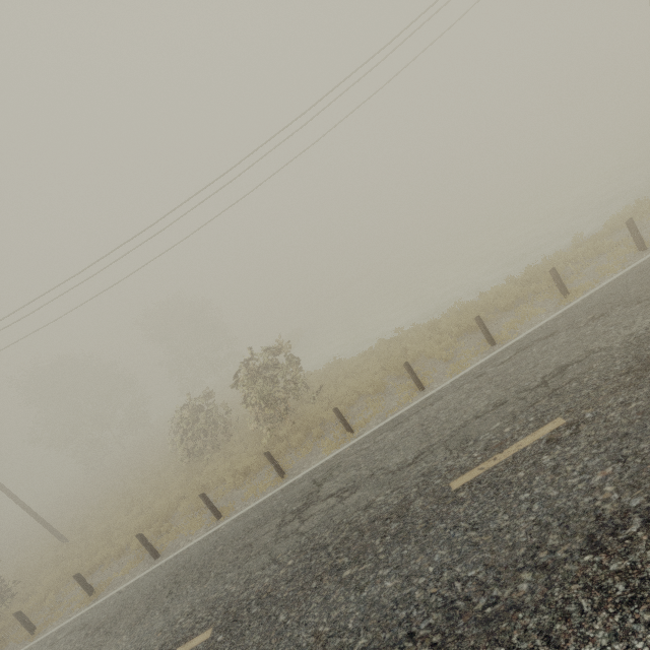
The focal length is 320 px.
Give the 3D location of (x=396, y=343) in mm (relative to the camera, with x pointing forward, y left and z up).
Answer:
(14281, -3146, -826)

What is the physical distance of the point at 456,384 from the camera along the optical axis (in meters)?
8.77

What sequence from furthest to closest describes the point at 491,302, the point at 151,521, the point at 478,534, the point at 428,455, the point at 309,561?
the point at 151,521 → the point at 491,302 → the point at 428,455 → the point at 309,561 → the point at 478,534

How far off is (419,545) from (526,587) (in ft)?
5.16

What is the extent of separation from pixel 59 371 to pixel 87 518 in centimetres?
2376

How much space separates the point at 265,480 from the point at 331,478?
361cm

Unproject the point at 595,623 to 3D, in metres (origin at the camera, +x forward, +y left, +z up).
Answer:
(3.22, -2.68, -2.96)

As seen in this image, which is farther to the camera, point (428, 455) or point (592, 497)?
point (428, 455)

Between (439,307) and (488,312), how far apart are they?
547cm

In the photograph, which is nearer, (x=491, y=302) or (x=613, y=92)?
(x=491, y=302)

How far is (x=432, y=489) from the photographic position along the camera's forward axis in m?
5.90

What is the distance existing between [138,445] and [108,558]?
28093 mm

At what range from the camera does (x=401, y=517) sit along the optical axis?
18.8 feet

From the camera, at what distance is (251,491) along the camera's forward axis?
10.7 metres

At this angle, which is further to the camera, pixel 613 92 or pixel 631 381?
pixel 613 92

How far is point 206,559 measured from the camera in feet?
27.5

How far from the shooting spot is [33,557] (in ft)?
66.2

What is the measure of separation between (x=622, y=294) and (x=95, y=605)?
17014 millimetres

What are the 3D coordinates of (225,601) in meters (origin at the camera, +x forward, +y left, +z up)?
(6.50, 1.98, -5.53)

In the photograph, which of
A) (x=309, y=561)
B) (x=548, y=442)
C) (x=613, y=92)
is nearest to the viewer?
(x=548, y=442)

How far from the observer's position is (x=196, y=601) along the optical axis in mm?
7047

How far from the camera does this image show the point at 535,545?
4105 mm

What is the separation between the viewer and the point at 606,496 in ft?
13.5
